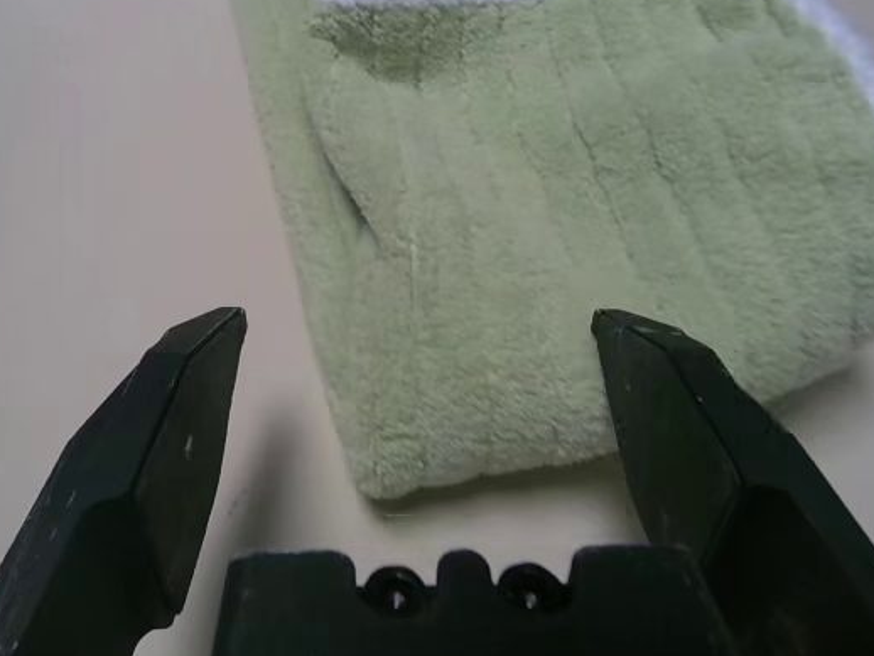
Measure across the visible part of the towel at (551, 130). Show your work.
Actual span ≈ 13.7 cm
Endpoints: (278, 188), (869, 64)
Span in the image = √((869 − 278)² + (188 − 64)²) = 604 px
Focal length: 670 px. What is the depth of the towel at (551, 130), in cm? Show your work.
Depth = focal length × actual span ÷ span in the image = 670 × 13.7 ÷ 604 = 15.2 cm
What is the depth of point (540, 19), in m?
0.17
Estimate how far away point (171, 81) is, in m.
0.21
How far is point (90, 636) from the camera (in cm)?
7.2
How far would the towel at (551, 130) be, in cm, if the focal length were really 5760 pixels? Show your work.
Depth = focal length × actual span ÷ span in the image = 5760 × 13.7 ÷ 604 = 130.6 cm
